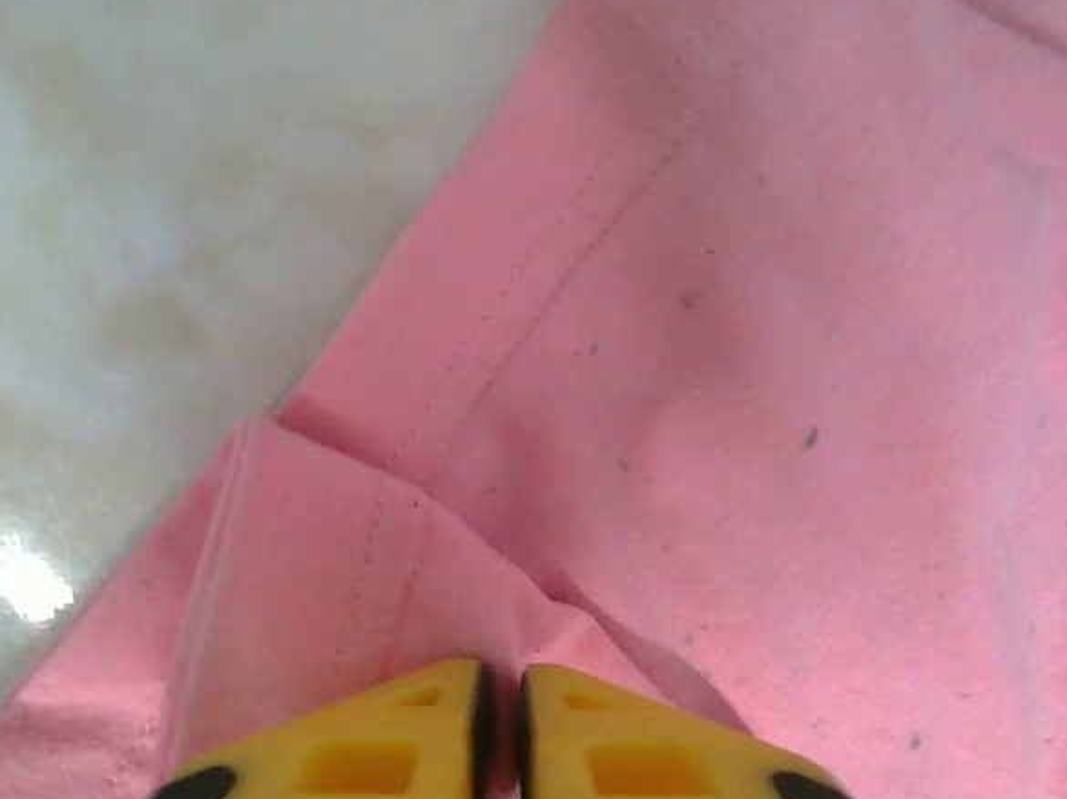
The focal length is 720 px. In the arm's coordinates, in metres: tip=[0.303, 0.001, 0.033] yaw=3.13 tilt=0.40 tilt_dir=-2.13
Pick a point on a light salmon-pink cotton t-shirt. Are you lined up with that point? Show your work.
Light salmon-pink cotton t-shirt: at (699, 411)
Spot straight below the gripper: (477, 638)
Offset right in the picture ≈ 0.035 m
Offset up in the picture ≈ 0.035 m
Picture right, in the arm's axes = (cos(yaw), sin(yaw)) = (cos(3.13), sin(3.13)) = (-1.000, 0.012)
Picture up, in the arm's axes = (-sin(yaw), cos(yaw)) = (-0.012, -1.000)
Move = offset right × picture right + offset up × picture up = 0.035 × (-1.000, 0.012) + 0.035 × (-0.012, -1.000) = (-0.035, -0.035) m
Goal = tip + move = (0.303, 0.001) + (-0.035, -0.035) = (0.268, -0.034) m
Length of the move = √((-0.035)² + (-0.035)²) = 0.049 m
Lined up (within 0.02 m)? 0.049 ≥ 0.02, so no
